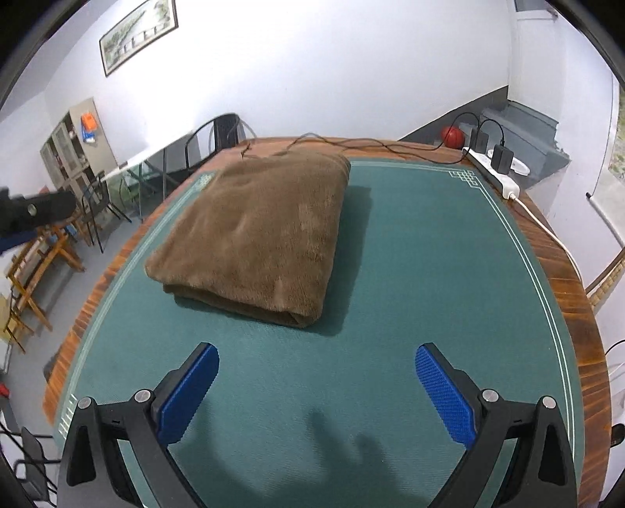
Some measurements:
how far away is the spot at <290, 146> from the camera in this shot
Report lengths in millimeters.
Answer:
About 657 mm from the camera.
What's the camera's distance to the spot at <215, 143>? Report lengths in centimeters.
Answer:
It's 188.8 cm away.
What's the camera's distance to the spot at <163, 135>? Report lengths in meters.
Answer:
The spot at <163, 135> sits about 1.854 m away.
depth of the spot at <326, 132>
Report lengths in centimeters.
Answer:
I'd estimate 174.5 cm.
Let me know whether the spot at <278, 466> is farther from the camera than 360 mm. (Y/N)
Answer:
N
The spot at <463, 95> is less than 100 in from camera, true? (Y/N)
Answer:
Y
